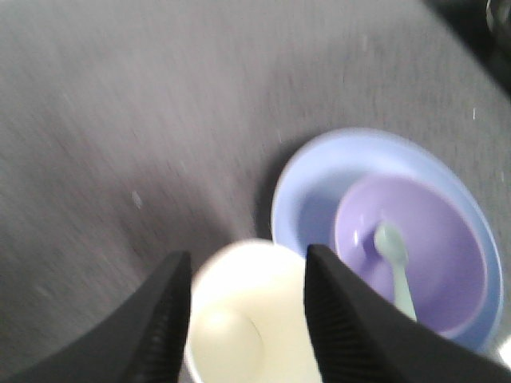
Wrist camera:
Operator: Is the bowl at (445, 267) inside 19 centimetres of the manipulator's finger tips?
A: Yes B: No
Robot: B
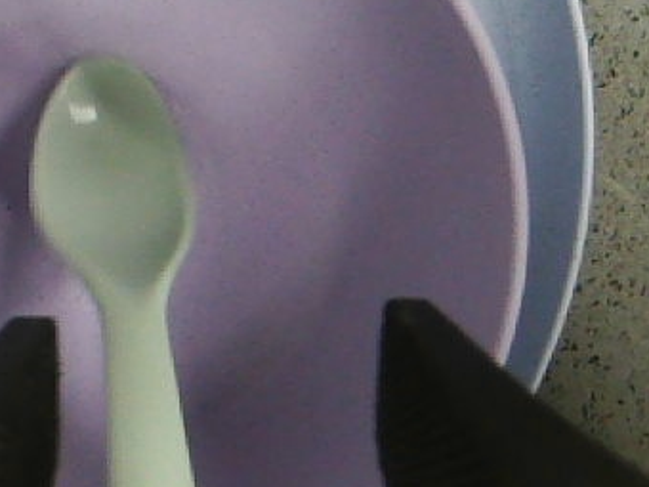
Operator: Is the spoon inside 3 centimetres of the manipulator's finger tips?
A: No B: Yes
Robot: A
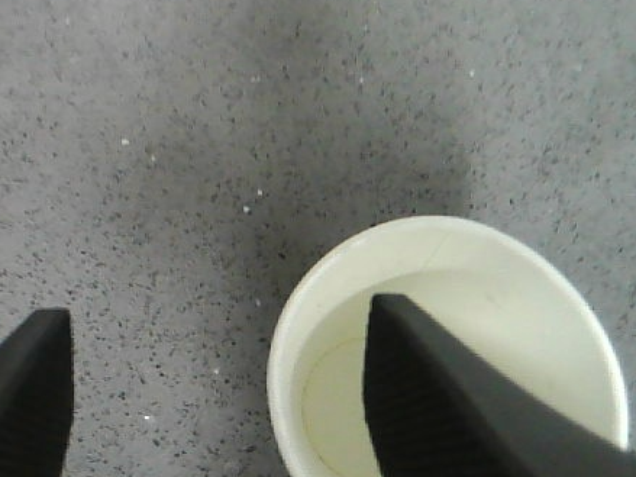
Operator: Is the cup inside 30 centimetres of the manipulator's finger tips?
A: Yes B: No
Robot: A
